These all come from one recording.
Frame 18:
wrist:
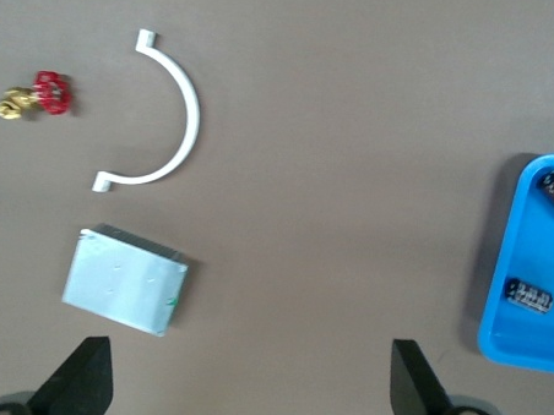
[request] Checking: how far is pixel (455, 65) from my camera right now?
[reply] Maybe 54.0 centimeters.
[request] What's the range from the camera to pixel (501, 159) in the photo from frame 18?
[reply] The camera is 56.3 centimeters from pixel (501, 159) in the photo from frame 18.
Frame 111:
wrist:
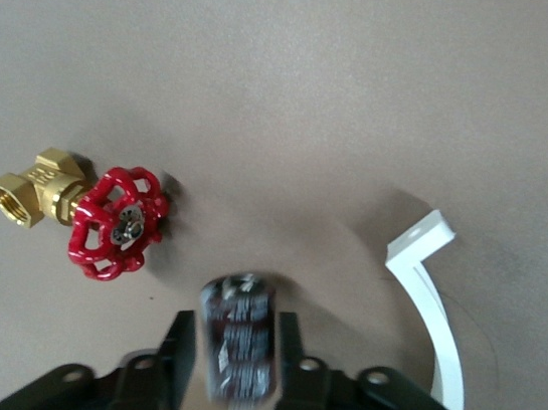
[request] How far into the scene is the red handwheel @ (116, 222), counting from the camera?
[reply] About 15.3 centimeters.
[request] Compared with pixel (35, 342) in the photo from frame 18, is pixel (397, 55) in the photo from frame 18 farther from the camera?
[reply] no
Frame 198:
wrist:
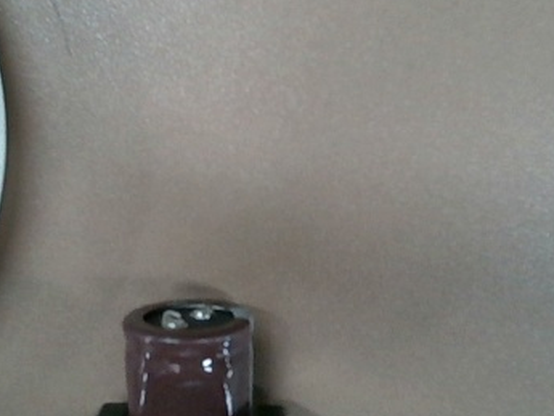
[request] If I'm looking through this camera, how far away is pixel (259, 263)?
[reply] 15.4 centimeters.
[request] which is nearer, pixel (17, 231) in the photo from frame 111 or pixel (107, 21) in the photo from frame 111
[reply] Closer: pixel (107, 21) in the photo from frame 111
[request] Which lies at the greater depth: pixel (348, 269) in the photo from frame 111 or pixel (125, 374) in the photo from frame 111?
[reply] It's pixel (348, 269) in the photo from frame 111.
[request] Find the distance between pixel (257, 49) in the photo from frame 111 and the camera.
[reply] About 16.6 centimeters from the camera.
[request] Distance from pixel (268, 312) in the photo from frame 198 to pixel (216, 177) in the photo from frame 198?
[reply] I'd say 3.6 centimeters.
